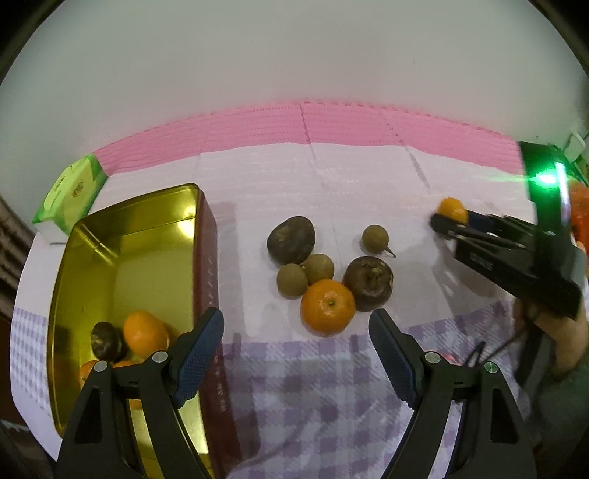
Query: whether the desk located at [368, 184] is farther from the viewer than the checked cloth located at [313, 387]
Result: Yes.
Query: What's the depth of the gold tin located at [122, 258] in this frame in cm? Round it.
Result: The gold tin located at [122, 258] sits about 20 cm away.
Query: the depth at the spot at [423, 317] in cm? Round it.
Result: Approximately 17 cm.
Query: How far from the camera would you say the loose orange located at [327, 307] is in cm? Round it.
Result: Looks like 15 cm.
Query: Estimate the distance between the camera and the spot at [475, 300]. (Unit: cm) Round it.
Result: Close to 17 cm.
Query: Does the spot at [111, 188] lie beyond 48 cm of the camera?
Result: No.
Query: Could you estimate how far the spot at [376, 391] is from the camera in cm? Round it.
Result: That's 14 cm.
